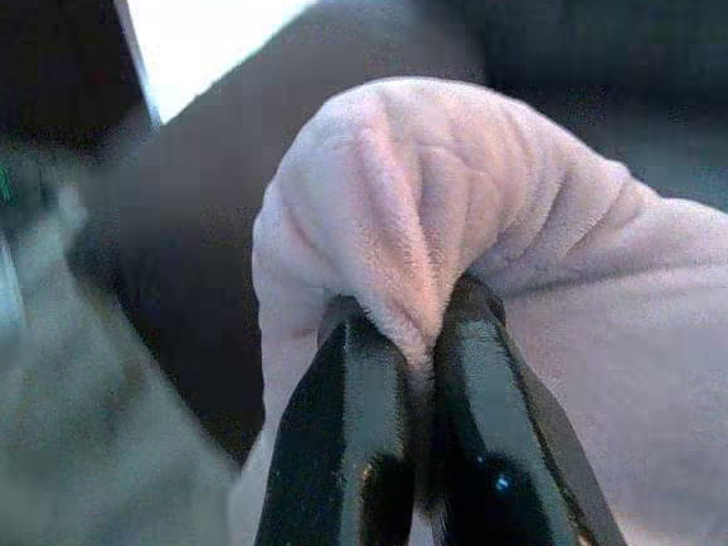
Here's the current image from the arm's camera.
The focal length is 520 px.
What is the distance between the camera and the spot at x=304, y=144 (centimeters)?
Roughly 8.5 cm

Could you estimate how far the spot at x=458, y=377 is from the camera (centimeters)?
Roughly 6.5 cm

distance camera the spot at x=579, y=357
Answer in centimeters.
Roughly 10.5 cm

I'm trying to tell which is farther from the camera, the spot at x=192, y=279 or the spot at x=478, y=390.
The spot at x=192, y=279

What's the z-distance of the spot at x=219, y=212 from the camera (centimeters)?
Roughly 32.4 cm

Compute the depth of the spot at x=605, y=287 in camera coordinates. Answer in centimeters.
Roughly 11.0 cm

